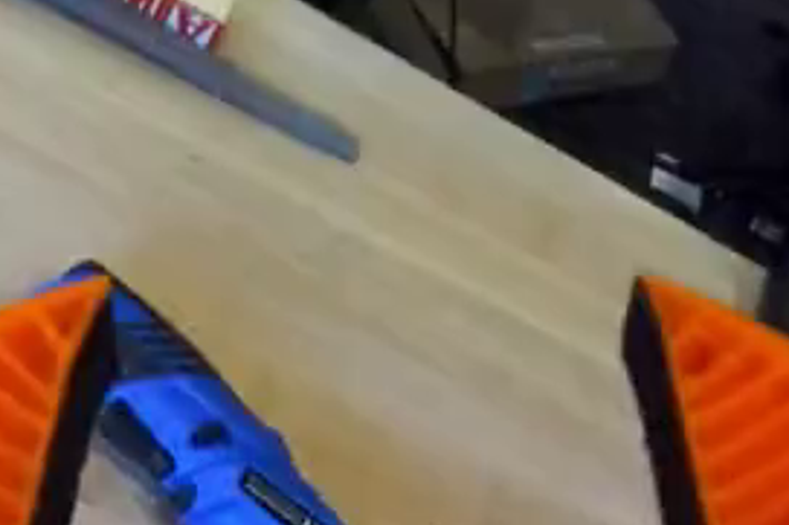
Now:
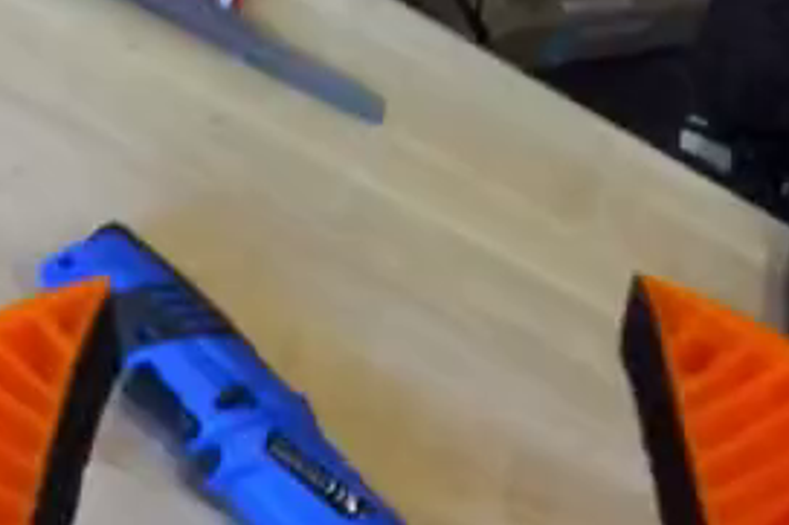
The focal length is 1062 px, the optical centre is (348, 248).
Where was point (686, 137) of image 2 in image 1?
[656, 175]
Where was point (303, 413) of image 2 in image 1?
[278, 450]
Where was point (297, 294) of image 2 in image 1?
[272, 331]
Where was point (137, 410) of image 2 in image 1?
[113, 448]
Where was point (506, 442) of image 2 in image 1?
[480, 478]
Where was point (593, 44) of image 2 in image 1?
[563, 84]
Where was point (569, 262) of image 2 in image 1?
[542, 299]
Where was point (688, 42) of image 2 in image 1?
[658, 82]
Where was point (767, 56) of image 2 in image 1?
[735, 97]
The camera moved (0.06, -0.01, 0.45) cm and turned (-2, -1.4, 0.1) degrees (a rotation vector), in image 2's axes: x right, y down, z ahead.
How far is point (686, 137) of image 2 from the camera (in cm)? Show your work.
Match in image 1: (656, 175)
Lens distortion: small
With the camera's turn undone = (656, 175) rotated by (2, 1.4, -0.1) degrees = (685, 136)
Parallax in x = 685 - 686 = -1 px, too small to triangulate
Estimated depth ≈ 211.9 cm
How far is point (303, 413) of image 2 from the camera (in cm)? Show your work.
Match in image 1: (278, 450)
Lens distortion: small
With the camera's turn undone = (278, 450) rotated by (2, 1.4, -0.1) degrees = (305, 412)
Parallax in x = 305 - 303 = 2 px, too small to triangulate
Estimated depth ≈ 42.5 cm
